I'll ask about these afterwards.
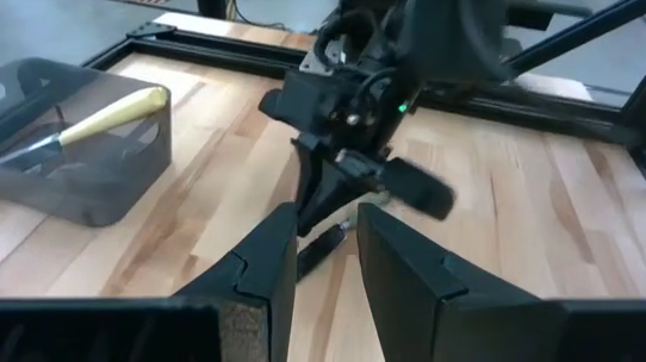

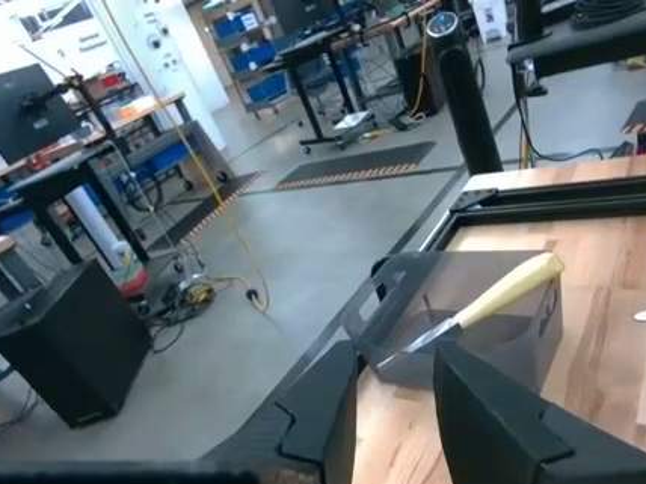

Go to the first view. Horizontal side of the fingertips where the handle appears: left
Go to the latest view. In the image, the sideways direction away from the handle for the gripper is left.
